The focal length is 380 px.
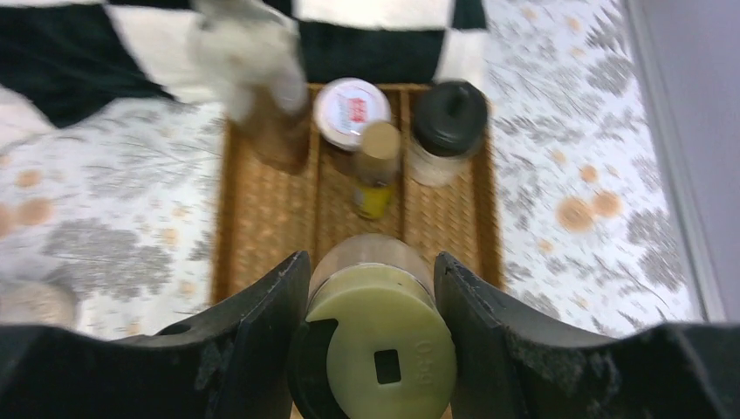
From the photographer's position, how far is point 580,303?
15.24 inches

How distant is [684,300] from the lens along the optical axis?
0.392 meters

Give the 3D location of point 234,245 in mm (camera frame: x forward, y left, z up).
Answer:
(380, 141, -32)

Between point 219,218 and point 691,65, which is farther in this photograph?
point 691,65

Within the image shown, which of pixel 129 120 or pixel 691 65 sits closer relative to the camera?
pixel 129 120

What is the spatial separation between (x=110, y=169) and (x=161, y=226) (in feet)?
0.289

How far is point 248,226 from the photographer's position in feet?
1.276

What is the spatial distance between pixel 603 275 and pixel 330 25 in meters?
0.367

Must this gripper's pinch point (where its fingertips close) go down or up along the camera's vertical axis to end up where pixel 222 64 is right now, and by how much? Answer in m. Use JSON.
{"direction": "up", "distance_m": 0.106}

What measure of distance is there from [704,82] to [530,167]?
0.835ft

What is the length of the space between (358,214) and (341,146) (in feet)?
0.310

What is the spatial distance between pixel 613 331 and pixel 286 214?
1.171ft

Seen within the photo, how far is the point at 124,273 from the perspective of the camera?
372 mm

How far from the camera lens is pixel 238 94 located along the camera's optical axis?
25.4 centimetres

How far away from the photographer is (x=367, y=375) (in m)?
0.104

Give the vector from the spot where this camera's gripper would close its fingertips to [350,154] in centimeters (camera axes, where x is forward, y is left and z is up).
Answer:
(19.0, 2.0, 7.2)

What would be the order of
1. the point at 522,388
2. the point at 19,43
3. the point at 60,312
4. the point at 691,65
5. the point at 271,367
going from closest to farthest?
the point at 522,388, the point at 271,367, the point at 19,43, the point at 60,312, the point at 691,65

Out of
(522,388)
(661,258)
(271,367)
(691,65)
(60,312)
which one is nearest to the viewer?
(522,388)

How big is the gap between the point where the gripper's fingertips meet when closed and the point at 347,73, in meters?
0.255

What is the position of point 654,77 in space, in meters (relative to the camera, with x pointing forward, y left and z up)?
(0.476, -0.358, 0.174)

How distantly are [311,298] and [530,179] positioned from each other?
371 millimetres

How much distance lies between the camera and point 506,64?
1.520 ft

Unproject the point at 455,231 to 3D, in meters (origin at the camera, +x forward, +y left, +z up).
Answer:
(0.398, -0.087, -0.019)

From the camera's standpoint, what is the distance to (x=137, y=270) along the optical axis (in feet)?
1.226

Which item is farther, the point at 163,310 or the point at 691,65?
the point at 691,65

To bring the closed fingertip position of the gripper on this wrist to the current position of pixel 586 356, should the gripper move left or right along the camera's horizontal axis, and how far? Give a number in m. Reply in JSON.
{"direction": "right", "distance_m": 0.026}

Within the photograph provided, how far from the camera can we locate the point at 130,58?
0.336m
